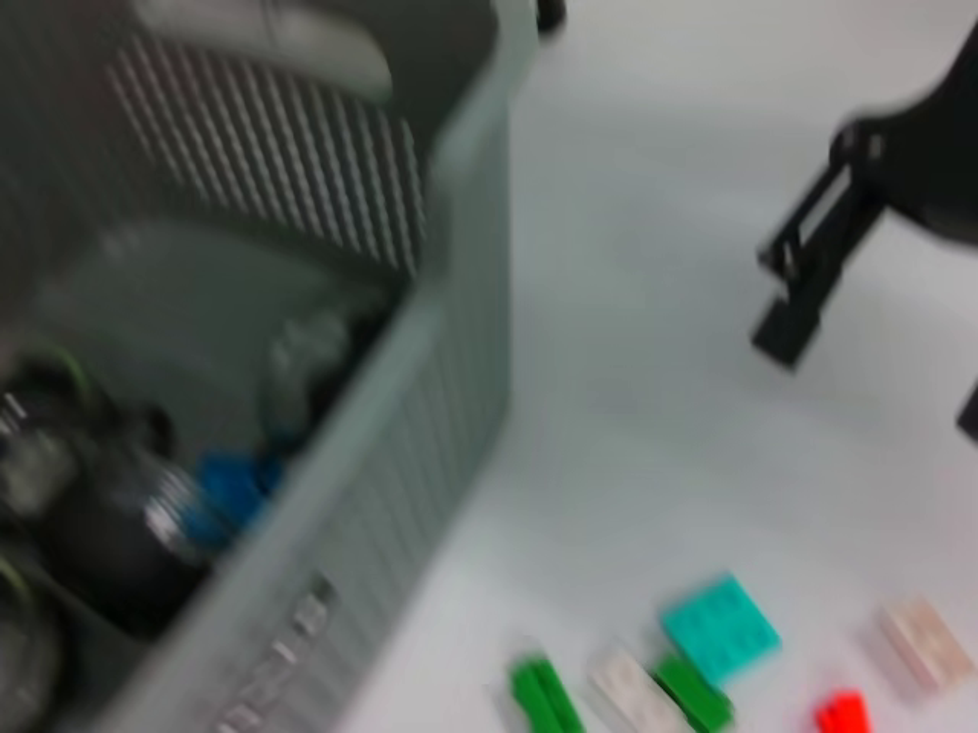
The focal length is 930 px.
estimated width of the teal block seen at (718, 626) - 0.03 m
the green block seen at (705, 706) depth estimate - 0.31 m
the small red block seen at (850, 709) camera distance - 0.31 m
